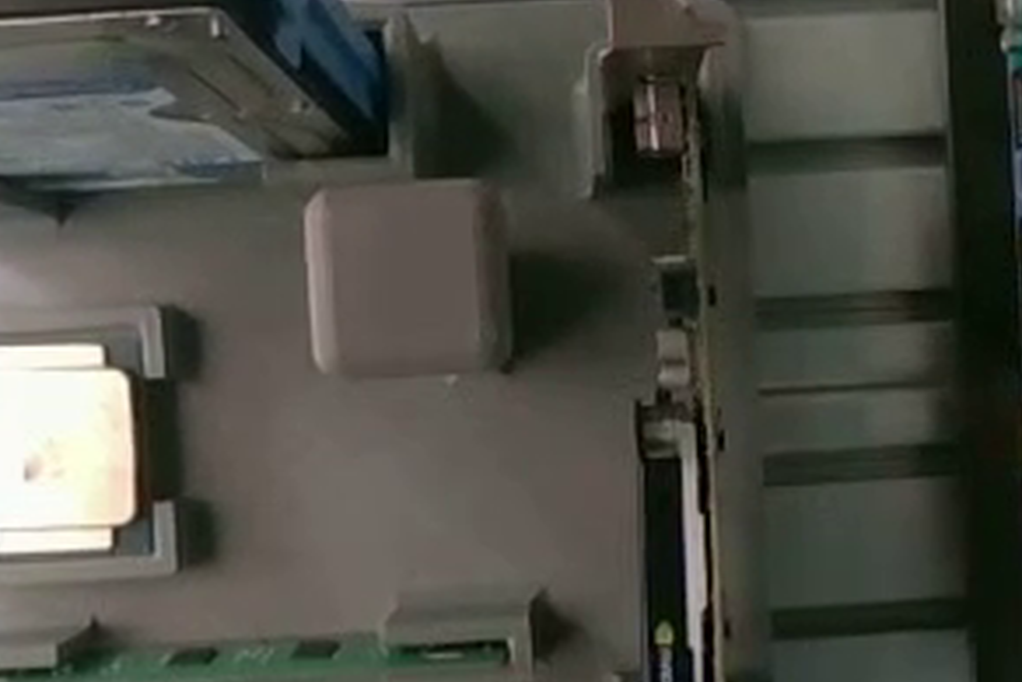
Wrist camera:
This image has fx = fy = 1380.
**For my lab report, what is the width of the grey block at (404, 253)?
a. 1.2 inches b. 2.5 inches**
a.

